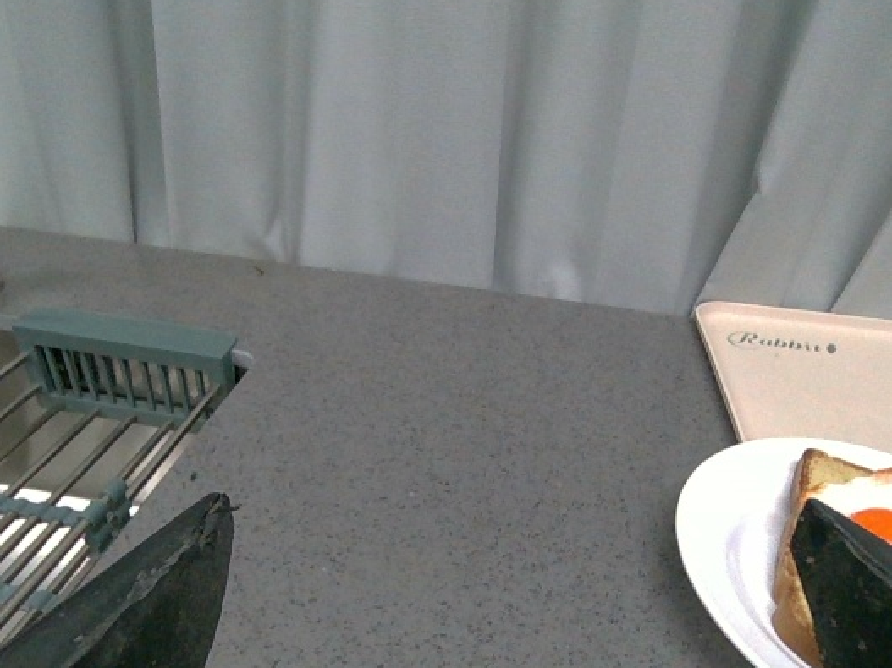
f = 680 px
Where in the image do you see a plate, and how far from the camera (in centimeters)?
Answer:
(733, 547), 39.3 centimetres
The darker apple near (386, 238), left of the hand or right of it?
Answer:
Not found.
